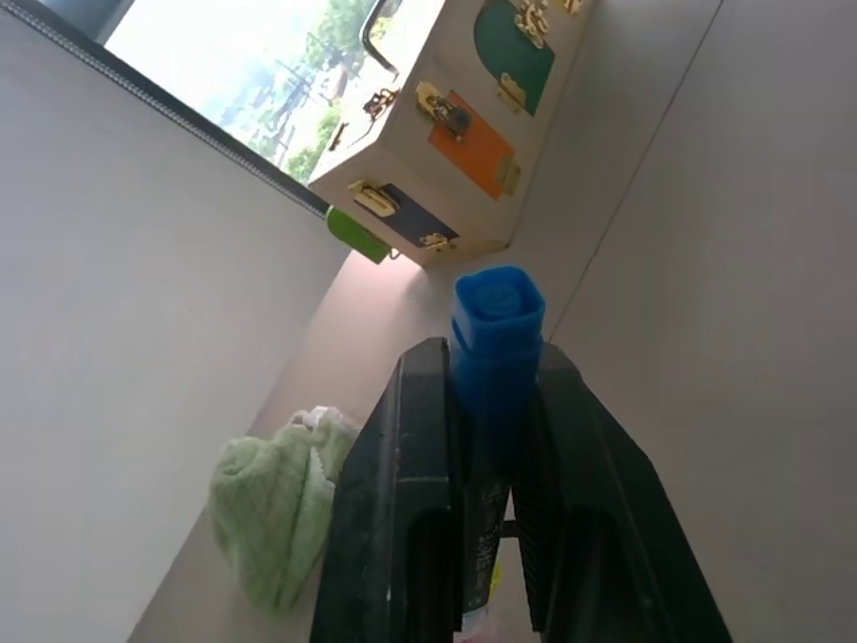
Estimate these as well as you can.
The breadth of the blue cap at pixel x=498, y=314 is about 1.2 centimetres.
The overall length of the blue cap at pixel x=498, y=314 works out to 2.0 centimetres.
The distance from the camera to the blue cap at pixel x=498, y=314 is 6.5 centimetres.
